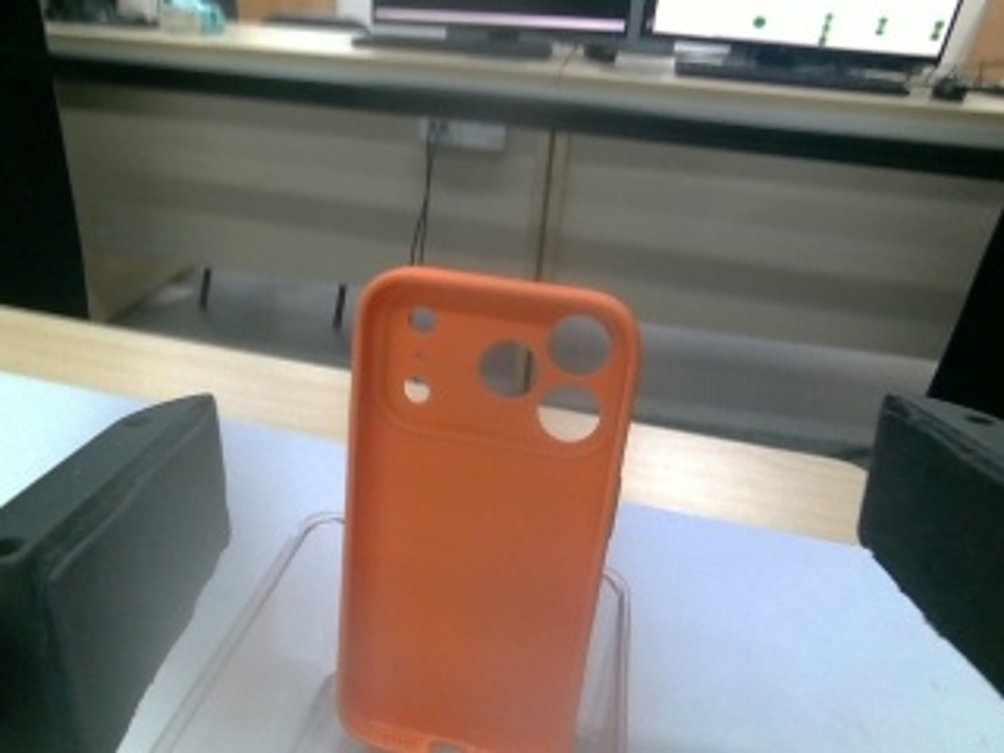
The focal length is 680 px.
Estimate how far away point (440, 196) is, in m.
1.42
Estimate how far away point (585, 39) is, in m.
1.55
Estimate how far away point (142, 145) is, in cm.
148.2
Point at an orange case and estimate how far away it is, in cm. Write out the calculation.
Position in the image: (481, 506)
Edge pixels: (346, 505), (612, 520)
Apparent size = sqrt((612 - 346)^2 + (520 - 505)^2) = 266 px
Physical size: about 7.7 cm
Depth = focal length * physical size / apparent size = 680 * 7.7 / 266 = 19.7 cm
